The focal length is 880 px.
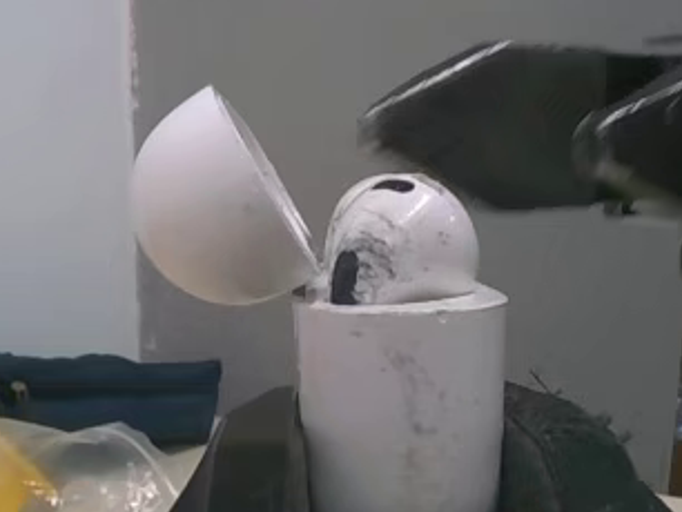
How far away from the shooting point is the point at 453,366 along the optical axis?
0.077 meters

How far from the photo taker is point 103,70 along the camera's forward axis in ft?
2.958

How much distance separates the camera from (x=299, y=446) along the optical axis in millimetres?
81

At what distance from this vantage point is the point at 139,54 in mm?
885

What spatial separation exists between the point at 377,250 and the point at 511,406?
0.83 inches

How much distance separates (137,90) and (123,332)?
25.6cm

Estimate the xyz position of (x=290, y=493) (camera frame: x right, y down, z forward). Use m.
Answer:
(-0.004, 0.020, 0.072)

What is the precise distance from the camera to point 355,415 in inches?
3.11

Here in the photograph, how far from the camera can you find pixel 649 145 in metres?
0.107

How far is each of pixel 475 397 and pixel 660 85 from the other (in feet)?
0.172

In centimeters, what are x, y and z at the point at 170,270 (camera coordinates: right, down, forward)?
(-1.7, 0.1, 8.6)

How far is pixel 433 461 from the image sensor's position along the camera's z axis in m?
0.078

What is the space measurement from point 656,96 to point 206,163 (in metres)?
0.054

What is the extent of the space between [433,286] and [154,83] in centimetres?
84.8

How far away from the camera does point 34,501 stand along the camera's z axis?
1.520 ft

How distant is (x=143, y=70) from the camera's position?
0.886m

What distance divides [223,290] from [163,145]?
0.050 feet

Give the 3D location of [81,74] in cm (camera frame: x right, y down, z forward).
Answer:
(-25.7, -17.9, 87.8)
